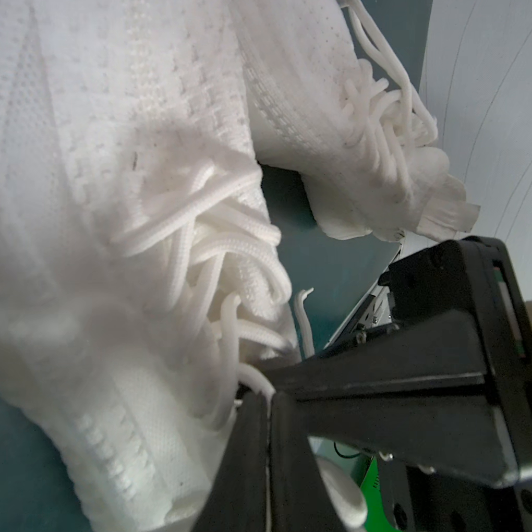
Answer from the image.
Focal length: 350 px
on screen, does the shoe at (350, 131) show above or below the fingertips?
In the image, the shoe at (350, 131) is above the fingertips.
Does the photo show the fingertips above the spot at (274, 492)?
Yes.
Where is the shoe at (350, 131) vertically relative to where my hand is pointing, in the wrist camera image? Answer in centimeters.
Move 4.7 cm up.
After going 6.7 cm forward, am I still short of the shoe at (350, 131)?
yes
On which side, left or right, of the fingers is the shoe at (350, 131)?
Right!
